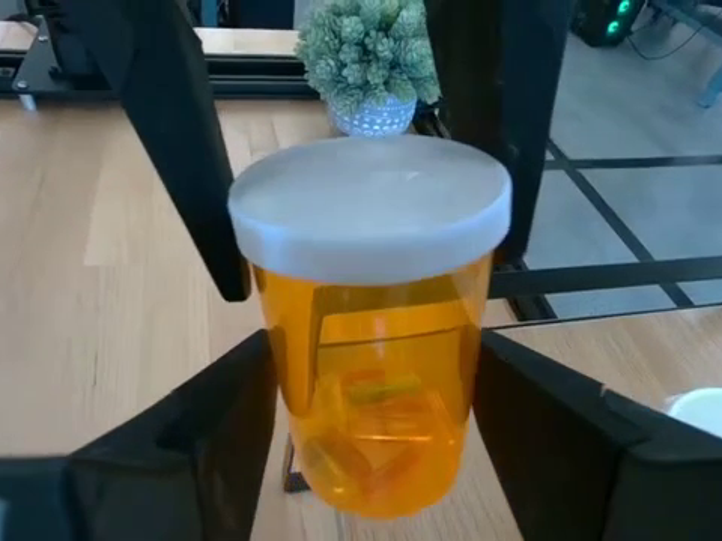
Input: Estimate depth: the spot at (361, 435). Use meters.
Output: 0.094
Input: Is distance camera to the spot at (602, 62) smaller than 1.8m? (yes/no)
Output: no
